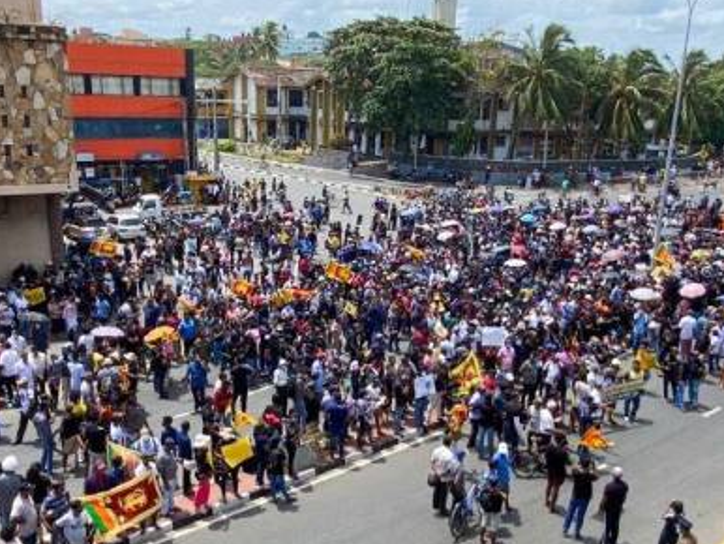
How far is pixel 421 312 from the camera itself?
25.2m

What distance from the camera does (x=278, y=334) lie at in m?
22.4

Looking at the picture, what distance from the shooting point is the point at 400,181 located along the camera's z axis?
6892cm

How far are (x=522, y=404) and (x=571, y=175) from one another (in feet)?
168

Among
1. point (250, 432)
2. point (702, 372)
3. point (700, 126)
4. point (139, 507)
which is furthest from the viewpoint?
point (700, 126)

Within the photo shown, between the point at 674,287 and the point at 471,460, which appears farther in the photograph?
the point at 674,287

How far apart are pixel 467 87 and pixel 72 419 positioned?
194 ft

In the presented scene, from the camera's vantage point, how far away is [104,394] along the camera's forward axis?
1775 cm

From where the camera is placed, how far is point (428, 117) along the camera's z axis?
68.6m

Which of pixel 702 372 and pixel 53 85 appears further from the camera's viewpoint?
pixel 53 85

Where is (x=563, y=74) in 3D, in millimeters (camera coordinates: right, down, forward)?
(14302, -13994, 65157)

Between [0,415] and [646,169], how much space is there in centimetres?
6190

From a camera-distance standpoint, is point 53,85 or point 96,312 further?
point 53,85

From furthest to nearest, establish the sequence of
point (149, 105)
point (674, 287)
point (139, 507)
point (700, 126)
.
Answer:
point (700, 126)
point (149, 105)
point (674, 287)
point (139, 507)

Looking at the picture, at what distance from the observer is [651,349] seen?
24232 mm

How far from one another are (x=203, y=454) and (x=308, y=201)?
3292 centimetres

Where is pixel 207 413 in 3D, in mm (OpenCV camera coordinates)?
(-2946, 2696, 16207)

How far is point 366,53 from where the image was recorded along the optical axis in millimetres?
69200

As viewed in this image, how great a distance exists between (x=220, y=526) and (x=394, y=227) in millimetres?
30521

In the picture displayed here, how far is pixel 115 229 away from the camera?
43111 mm

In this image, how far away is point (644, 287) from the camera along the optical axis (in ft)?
88.8

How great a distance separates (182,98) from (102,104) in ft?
19.4

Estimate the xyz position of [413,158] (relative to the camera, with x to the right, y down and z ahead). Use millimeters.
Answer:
(4108, -9142, 72809)
